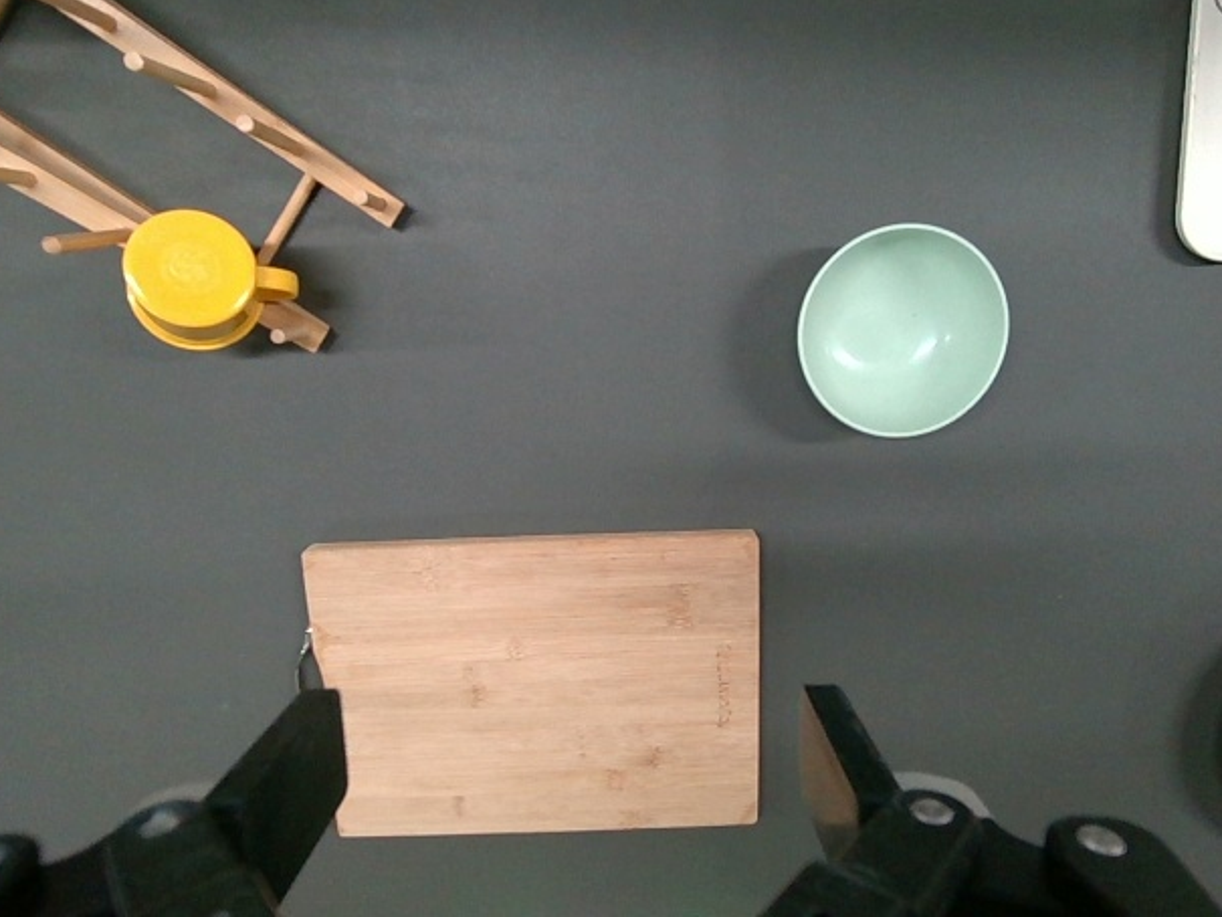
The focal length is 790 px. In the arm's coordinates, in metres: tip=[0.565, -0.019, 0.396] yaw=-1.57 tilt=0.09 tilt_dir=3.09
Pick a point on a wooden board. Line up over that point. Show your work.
Wooden board: at (534, 683)
Where the gripper would land: (612, 430)
Gap right in the image ≈ -0.061 m
Gap up in the image ≈ -0.191 m
Image right, in the arm's axes = (cos(yaw), sin(yaw)) = (cos(-1.57), sin(-1.57)) = (0.001, -1.000)
Image up, in the arm's axes = (-sin(yaw), cos(yaw)) = (1.000, 0.001)
Move = gap right × image right + gap up × image up = -0.061 × (0.001, -1.000) + (-0.191) × (1.000, 0.001) = (-0.191, 0.061) m
New position = tip + move = (0.565, -0.019) + (-0.191, 0.061) = (0.374, 0.042) m
Distance to move = √((-0.191)² + 0.061²) = 0.201 m
Lined up already (within 0.02 m)? 0.201 ≥ 0.02, so no
